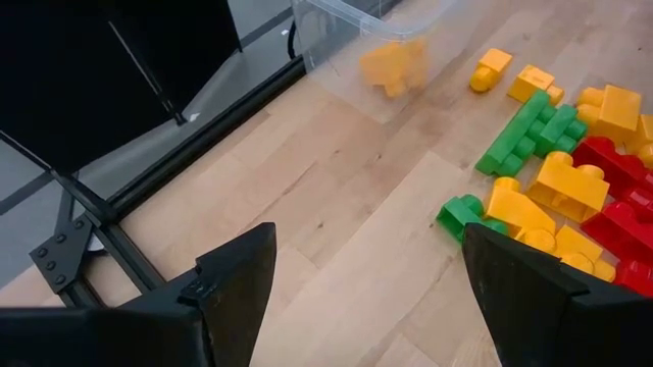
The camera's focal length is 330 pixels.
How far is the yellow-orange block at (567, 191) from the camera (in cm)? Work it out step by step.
Physical span ≈ 5.2 cm
Endpoints: (558, 211), (580, 166)
Span in pixels = √((580 − 558)² + (211 − 166)²) = 50 px
Depth = focal length × physical span ÷ span in pixels = 330 × 5.2 ÷ 50 = 34.3 cm
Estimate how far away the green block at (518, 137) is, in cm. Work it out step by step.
Physical span ≈ 3.9 cm
Endpoints: (506, 127), (534, 149)
Span in pixels = √((534 − 506)² + (149 − 127)²) = 36 px
Depth = focal length × physical span ÷ span in pixels = 330 × 3.9 ÷ 36 = 35.8 cm
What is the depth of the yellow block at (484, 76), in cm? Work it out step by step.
Physical span ≈ 6.1 cm
Endpoints: (476, 90), (501, 51)
Span in pixels = √((501 − 476)² + (90 − 51)²) = 46 px
Depth = focal length × physical span ÷ span in pixels = 330 × 6.1 ÷ 46 = 43.8 cm
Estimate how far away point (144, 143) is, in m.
1.544
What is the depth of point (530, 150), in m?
0.363
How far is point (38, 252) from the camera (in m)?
0.331
